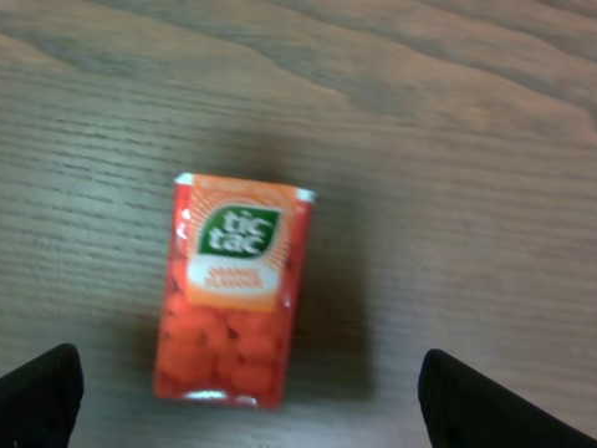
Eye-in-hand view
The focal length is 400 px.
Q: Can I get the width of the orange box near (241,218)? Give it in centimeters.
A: 3.7
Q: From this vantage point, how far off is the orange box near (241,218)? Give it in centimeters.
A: 10.9
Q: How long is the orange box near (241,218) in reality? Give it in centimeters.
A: 6.3
